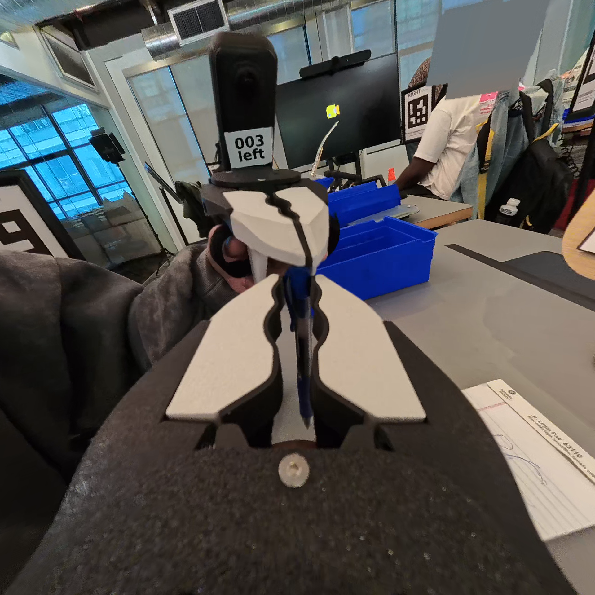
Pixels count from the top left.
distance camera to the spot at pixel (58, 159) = 3949 millimeters
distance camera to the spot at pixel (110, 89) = 3770 millimeters
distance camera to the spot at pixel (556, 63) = 4088 millimeters
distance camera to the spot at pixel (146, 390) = 69 millimeters
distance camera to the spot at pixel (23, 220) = 513 millimeters
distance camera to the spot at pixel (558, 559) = 174 millimeters
